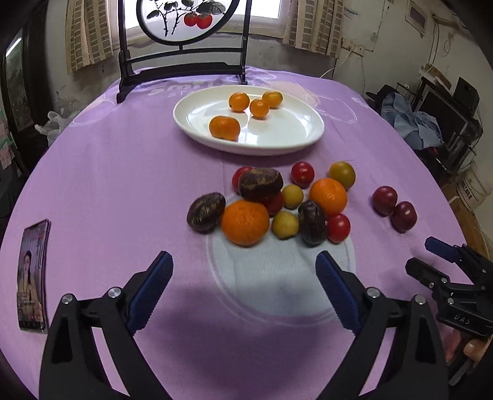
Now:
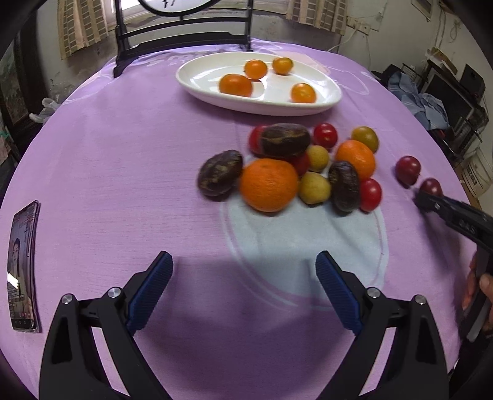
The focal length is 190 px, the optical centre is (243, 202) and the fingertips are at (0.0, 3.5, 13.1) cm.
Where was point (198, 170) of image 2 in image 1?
[189, 207]
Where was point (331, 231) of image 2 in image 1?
[299, 260]
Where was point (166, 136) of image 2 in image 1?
[163, 173]
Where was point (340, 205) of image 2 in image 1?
[307, 239]
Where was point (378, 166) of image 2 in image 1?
[353, 199]
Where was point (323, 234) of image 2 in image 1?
[292, 263]
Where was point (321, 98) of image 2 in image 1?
[304, 135]
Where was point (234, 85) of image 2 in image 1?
[223, 127]
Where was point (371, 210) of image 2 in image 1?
[341, 241]
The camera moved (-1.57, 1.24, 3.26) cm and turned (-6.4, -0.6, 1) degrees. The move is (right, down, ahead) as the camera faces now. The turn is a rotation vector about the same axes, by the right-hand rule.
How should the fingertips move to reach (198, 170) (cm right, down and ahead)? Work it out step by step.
Same point in image 1: (189, 207)
Lens distortion: small
With the camera's turn undone = (189, 207) rotated by (6.4, 0.6, -1) degrees = (191, 187)
Shift in y = 187 - 170 = 17 px
Pixels from centre = 187 - 202 = -15 px
Depth = (focal length · move down - pixels from centre · move ahead) / shift = (190 · 1.24 - (-15) · 3.26) / 17 = (235.6 - (-48.9)) / 17 = 284.5 / 17 = 16.7 cm
Right of the camera ≈ -4.1 cm
Down from the camera ≈ -3.0 cm
From the fingertips = (right, down, depth) - fingertips = (-4.1, -3.0, 16.7) - (0.0, 3.5, 13.1) = (-4.1, -6.5, 3.6) cm
If I closed now, would that point be between the fingertips? no
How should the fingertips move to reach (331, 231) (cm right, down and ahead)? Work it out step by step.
Same point in image 1: (299, 260)
Lens distortion: too large to triangulate
Depth ≈ 14.4 cm
Right of the camera ≈ 7.2 cm
Down from the camera ≈ 2.4 cm
From the fingertips = (right, down, depth) - fingertips = (7.2, 2.4, 14.4) - (0.0, 3.5, 13.1) = (7.2, -1.1, 1.3) cm
If I closed now, would that point be between the fingertips? no
